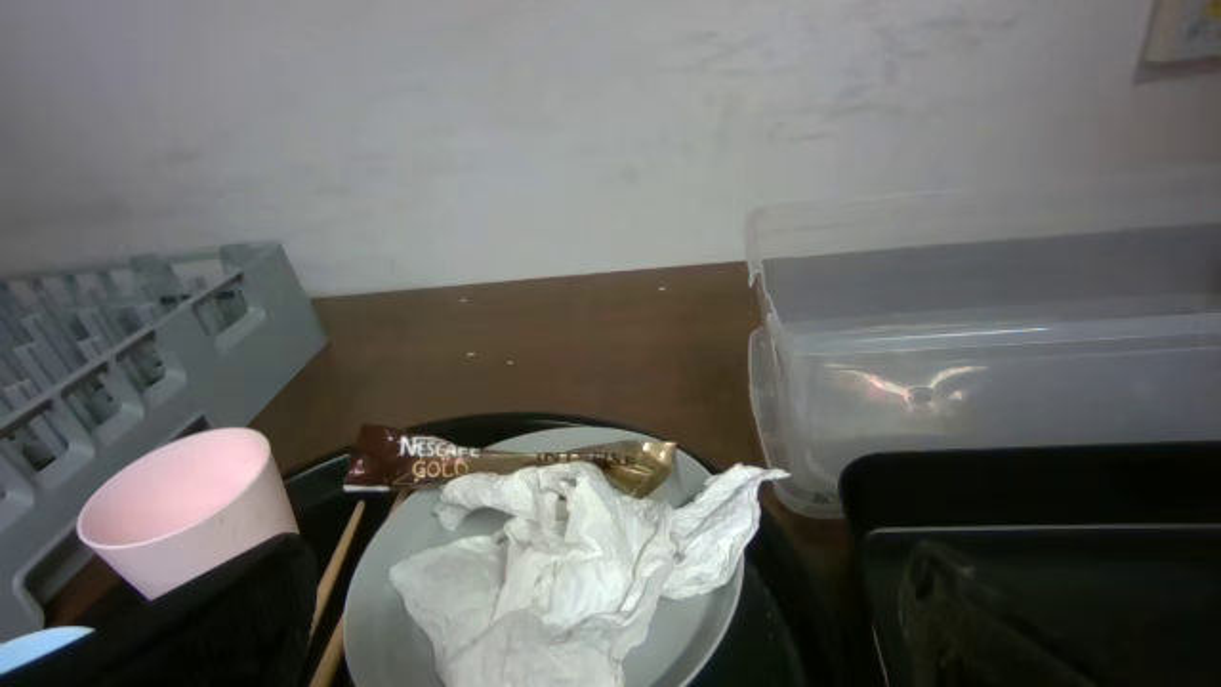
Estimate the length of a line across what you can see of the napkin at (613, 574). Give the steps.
Actual size ≈ 17.2 cm
Endpoints: (390, 574), (739, 574)
Size in pixels = 739 − 390 = 349 px
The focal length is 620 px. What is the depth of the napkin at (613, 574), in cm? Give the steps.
Distance = focal length × actual size ÷ size in pixels = 620 × 17.2 ÷ 349 = 30.6 cm
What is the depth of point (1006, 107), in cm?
51.9
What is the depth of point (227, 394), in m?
0.465
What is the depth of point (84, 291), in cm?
59.6
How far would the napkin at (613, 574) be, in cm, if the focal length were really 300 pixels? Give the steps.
Distance = focal length × actual size ÷ size in pixels = 300 × 17.2 ÷ 349 = 14.8 cm
